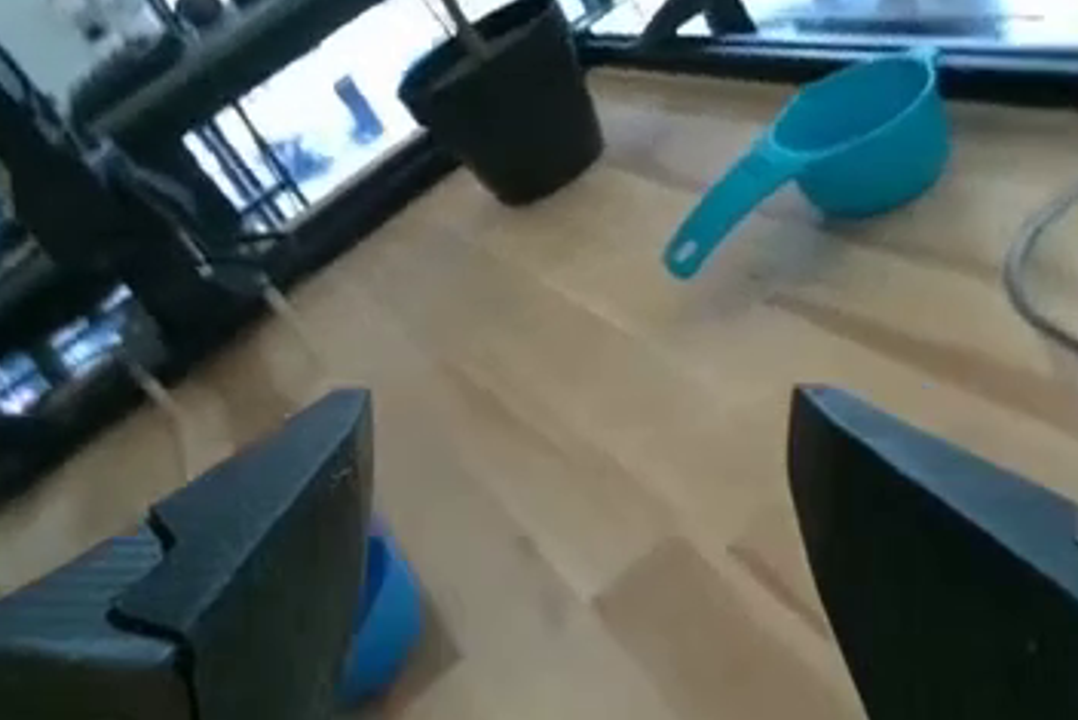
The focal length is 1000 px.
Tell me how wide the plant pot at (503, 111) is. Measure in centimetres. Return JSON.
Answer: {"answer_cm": 9}
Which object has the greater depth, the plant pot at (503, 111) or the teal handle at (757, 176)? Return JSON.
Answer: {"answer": "plant pot"}
